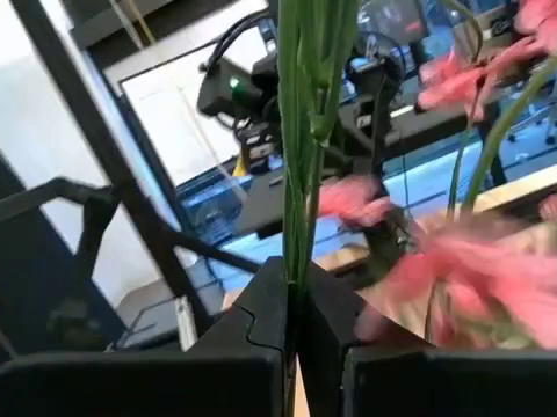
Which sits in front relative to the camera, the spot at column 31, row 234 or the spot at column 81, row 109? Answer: the spot at column 81, row 109
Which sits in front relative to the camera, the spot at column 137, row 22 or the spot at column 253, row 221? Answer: the spot at column 253, row 221
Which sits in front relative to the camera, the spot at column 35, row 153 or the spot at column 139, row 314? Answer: the spot at column 35, row 153
